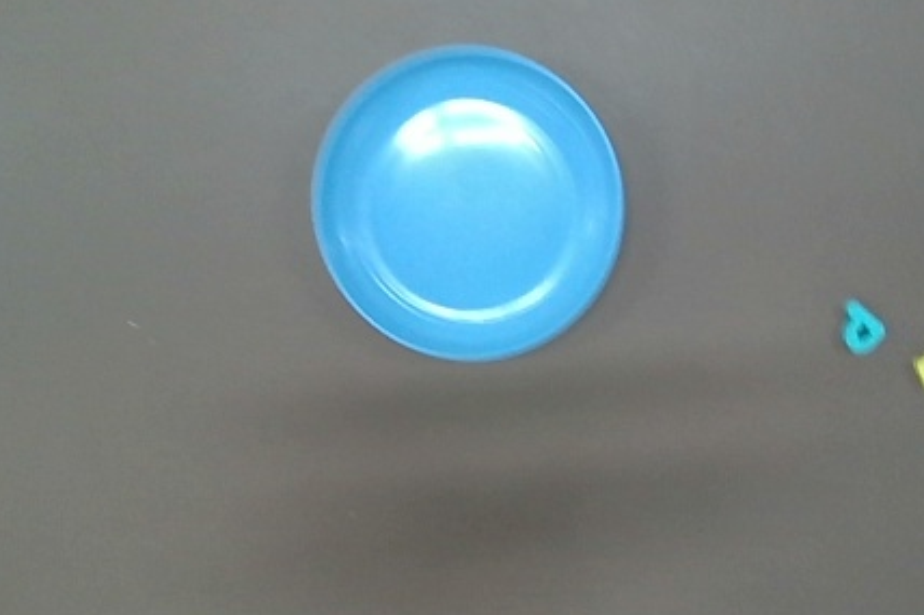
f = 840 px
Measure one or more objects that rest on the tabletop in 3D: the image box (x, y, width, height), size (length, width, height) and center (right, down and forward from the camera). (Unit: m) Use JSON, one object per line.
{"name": "blue plate", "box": [313, 45, 311, 315], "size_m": [0.194, 0.192, 0.022], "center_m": [0.004, -0.065, 0.549]}

